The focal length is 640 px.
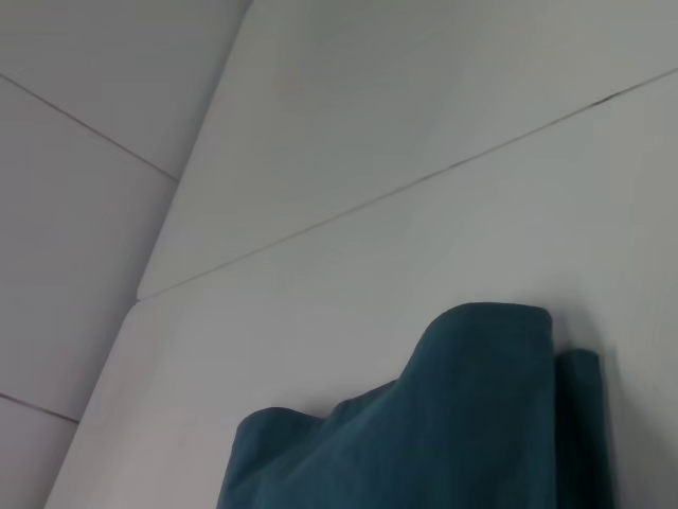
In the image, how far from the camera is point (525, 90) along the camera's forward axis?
17.31 inches

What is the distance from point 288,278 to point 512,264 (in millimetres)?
254

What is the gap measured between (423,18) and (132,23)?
603 mm

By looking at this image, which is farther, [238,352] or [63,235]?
[63,235]

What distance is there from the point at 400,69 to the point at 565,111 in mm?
231

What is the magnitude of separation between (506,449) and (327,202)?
0.347m

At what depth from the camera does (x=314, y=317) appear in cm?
51.4

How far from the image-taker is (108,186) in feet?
3.153

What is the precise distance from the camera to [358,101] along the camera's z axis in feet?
2.083

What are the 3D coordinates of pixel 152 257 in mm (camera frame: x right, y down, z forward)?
(-279, -1, 931)

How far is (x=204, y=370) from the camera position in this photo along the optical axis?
2.049 feet

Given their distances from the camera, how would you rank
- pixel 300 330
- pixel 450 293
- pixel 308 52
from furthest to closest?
1. pixel 308 52
2. pixel 300 330
3. pixel 450 293

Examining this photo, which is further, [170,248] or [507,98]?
[170,248]

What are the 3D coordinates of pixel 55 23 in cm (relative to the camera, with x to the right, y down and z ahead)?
(-42.3, -34.2, 94.7)

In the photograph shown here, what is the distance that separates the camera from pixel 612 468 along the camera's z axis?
272mm

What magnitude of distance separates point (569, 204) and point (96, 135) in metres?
0.794

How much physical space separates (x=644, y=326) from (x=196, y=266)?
576 millimetres

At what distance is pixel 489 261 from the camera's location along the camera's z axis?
0.388m

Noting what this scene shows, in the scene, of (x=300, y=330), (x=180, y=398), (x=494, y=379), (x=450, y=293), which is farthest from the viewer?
(x=180, y=398)

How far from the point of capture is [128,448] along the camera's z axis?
0.676m

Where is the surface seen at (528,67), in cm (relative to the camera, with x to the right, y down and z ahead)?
(12.7, -13.2, 45.0)

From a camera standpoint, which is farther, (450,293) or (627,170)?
(450,293)

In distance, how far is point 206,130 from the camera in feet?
3.337
